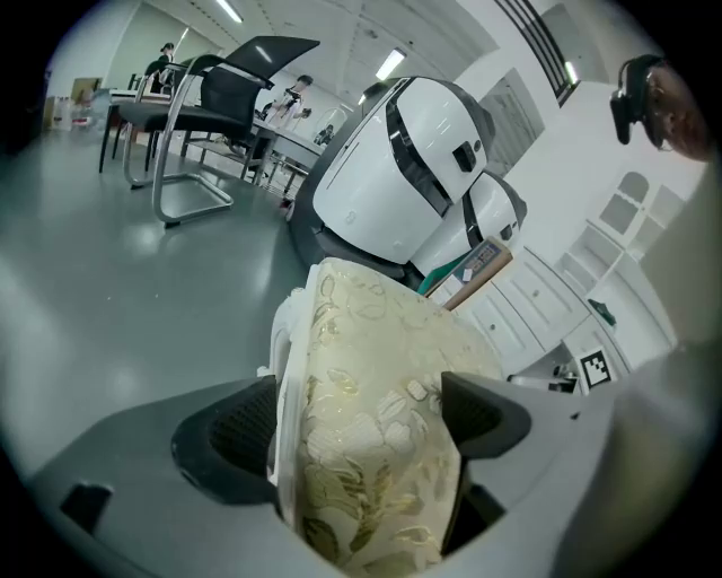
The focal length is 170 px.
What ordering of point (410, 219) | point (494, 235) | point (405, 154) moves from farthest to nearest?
point (494, 235) > point (410, 219) > point (405, 154)

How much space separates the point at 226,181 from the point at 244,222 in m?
0.689

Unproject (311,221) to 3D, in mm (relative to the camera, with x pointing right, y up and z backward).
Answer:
(-222, 322, -751)

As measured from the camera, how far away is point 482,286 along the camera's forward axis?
70.0cm

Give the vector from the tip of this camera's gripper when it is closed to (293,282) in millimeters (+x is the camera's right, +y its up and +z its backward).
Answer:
(-276, 85, -562)

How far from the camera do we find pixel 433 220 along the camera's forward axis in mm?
769

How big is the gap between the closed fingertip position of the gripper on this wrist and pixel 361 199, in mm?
643

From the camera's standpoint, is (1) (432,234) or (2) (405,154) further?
(1) (432,234)

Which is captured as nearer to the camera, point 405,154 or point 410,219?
point 405,154

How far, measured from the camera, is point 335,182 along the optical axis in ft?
2.163

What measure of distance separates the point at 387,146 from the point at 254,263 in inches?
26.90

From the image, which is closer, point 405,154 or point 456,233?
point 405,154

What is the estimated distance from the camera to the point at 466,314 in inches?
28.62

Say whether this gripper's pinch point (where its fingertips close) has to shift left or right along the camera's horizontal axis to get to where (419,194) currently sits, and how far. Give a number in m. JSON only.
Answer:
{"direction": "right", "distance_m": 0.231}

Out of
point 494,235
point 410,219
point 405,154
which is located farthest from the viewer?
point 494,235

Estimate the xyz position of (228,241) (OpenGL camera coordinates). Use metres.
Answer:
(-0.569, 0.216, -0.620)

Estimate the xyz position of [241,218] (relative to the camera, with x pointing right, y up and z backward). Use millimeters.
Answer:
(-638, 393, -781)

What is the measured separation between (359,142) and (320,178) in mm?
269

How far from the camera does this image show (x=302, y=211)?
838 millimetres

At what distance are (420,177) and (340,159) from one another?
368mm

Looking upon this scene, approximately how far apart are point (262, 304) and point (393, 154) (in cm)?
69.7

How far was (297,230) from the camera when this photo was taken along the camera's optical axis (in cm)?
84.4

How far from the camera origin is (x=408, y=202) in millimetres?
624

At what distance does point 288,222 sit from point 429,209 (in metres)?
0.822

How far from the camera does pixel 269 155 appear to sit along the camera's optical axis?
1.075 meters

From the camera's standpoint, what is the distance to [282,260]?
0.733 meters
